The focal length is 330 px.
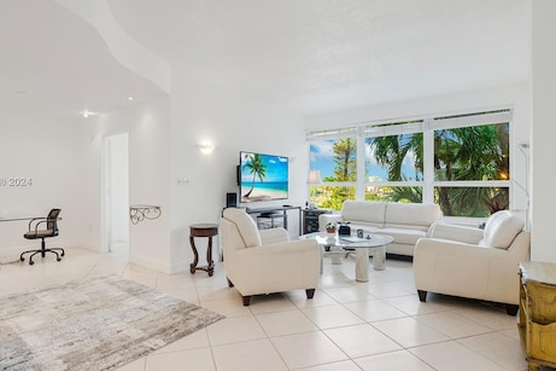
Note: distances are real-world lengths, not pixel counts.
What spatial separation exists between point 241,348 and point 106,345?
3.42ft

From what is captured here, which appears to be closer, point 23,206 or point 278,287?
point 278,287

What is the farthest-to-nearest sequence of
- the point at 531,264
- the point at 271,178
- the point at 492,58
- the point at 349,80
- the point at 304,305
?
the point at 271,178 → the point at 349,80 → the point at 492,58 → the point at 304,305 → the point at 531,264

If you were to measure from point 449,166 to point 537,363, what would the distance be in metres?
4.17

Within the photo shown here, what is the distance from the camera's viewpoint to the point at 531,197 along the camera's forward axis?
9.55 feet

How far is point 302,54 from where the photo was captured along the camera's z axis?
385 centimetres

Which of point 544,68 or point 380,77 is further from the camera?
point 380,77

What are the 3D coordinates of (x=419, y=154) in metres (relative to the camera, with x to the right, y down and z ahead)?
(2.54, -0.57, 6.12)

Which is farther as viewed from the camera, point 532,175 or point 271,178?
point 271,178

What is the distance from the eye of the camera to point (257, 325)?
2.87 m

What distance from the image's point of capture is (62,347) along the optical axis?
96.5 inches

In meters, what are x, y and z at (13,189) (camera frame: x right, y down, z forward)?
(-4.53, 0.06, 5.48)

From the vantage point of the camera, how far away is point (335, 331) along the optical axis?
2.77 metres

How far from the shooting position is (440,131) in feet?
19.3

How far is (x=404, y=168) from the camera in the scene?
6266 millimetres

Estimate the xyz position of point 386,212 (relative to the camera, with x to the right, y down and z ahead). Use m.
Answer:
(1.85, 0.45, 5.79)

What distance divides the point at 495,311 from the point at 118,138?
6464mm

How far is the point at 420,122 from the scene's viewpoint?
19.8ft

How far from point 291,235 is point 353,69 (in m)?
3.46

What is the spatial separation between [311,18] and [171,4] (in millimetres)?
1220

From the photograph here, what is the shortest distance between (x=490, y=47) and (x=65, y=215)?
7.10 metres

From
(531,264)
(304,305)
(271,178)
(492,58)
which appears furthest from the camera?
(271,178)

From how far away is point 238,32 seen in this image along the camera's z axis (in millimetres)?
3223
